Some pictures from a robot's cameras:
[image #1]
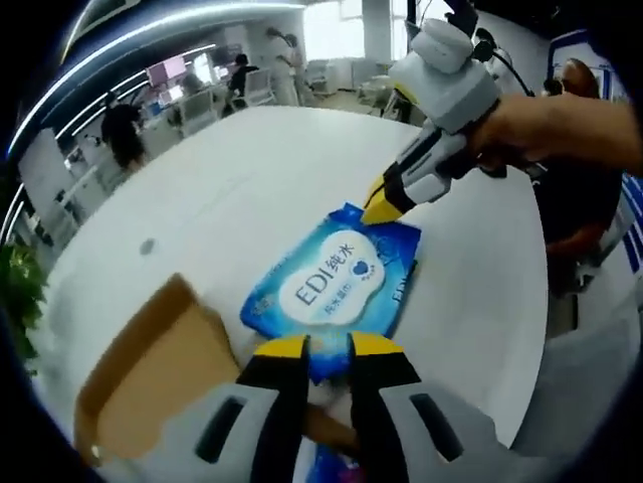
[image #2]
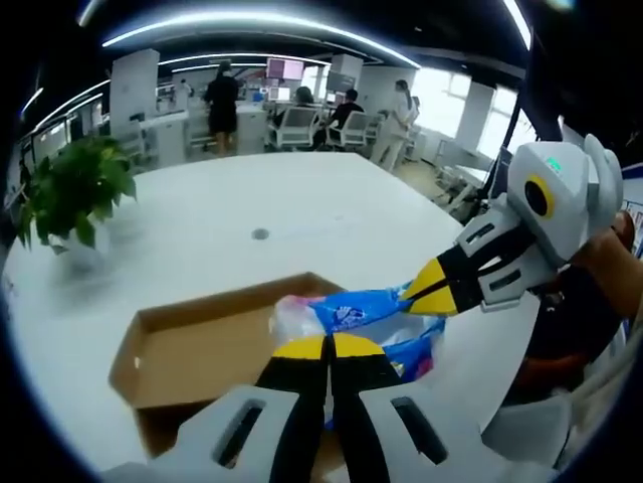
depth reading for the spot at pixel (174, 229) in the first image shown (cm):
30
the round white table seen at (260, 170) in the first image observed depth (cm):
40
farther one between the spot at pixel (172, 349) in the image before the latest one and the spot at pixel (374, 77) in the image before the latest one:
spot at pixel (374, 77) in the image before the latest one
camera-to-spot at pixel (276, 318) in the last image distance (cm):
13
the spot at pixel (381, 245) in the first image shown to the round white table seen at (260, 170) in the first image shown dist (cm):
30
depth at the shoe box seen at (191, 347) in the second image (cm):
21
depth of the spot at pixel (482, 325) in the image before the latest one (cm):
18
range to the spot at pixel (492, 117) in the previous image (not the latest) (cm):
10
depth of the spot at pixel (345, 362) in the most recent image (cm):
7
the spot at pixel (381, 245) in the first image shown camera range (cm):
22
